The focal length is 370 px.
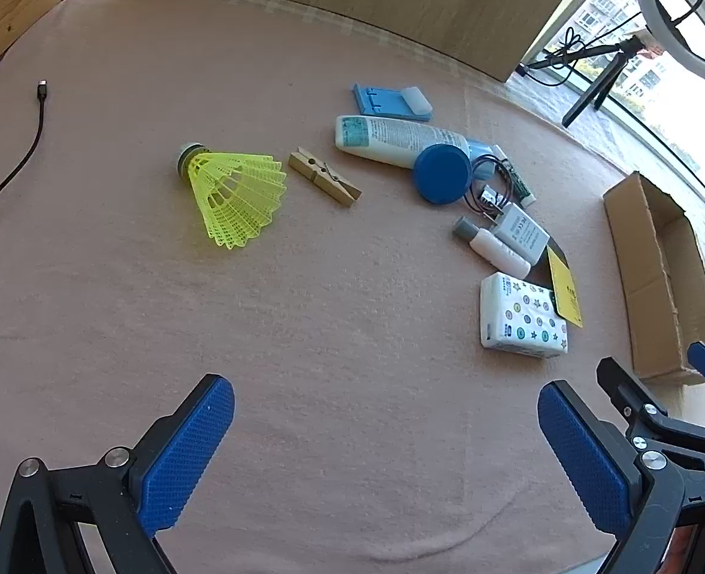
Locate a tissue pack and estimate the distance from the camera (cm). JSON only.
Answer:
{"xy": [522, 316], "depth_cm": 24.6}

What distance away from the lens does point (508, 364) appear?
0.857ft

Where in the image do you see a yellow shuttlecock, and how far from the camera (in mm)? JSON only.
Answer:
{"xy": [235, 196], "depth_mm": 226}

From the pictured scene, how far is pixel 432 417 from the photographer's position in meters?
0.229

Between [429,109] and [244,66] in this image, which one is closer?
[244,66]

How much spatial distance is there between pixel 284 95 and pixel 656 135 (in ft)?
2.721

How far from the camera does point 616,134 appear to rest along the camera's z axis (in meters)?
0.520

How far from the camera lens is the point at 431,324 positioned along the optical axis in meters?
0.254

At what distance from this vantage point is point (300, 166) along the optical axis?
0.850 feet

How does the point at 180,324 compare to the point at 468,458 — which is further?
the point at 468,458

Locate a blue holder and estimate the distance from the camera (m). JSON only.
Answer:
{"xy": [390, 100], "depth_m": 0.319}

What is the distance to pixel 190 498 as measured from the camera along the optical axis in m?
0.169

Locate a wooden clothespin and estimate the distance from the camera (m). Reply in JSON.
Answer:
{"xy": [324, 176], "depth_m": 0.256}

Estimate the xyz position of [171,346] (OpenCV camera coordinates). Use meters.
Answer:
(-0.107, 0.035, 0.196)

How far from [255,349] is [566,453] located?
0.574ft

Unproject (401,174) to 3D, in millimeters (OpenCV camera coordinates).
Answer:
(40, -94, 295)

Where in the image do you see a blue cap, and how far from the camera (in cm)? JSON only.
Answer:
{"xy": [442, 175], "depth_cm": 27.8}

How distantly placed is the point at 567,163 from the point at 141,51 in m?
0.510

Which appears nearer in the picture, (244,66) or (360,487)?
(360,487)

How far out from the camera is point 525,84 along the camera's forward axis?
0.448m

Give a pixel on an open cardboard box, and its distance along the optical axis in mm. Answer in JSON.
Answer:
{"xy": [660, 274], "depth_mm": 289}

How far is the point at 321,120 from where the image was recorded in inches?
11.43

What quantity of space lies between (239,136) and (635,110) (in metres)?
0.786
